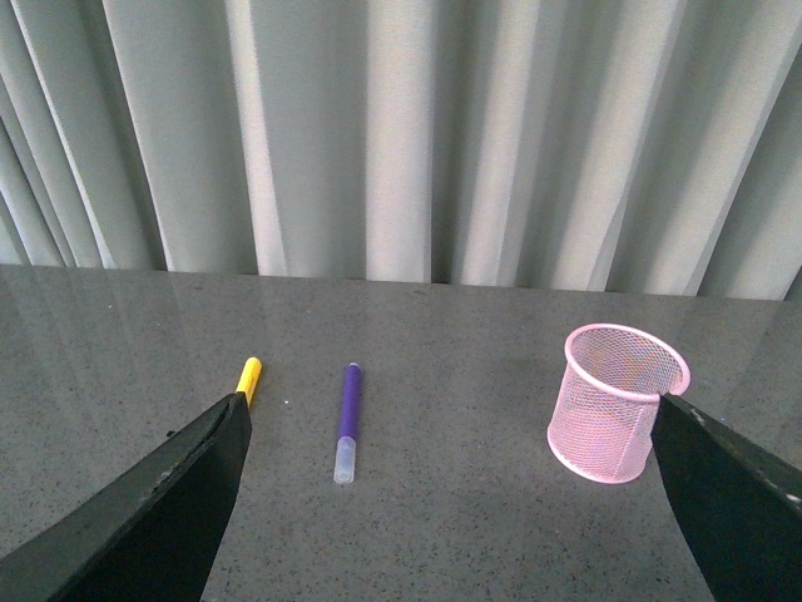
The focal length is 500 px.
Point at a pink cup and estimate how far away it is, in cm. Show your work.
Location: (619, 369)
Opposite edges: (570, 468), (643, 332)
Size in the image = sqrt((643 - 570)^2 + (468 - 332)^2) = 154 px
Real size ≈ 12.4 cm
Depth = focal length * real size / size in the image = 500 * 12.4 / 154 = 40.3 cm
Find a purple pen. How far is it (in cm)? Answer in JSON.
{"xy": [348, 414], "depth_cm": 43.7}
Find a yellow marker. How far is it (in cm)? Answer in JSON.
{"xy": [252, 370], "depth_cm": 48.2}
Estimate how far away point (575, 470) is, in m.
0.400
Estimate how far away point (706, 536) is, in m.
0.084
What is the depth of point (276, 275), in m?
0.676
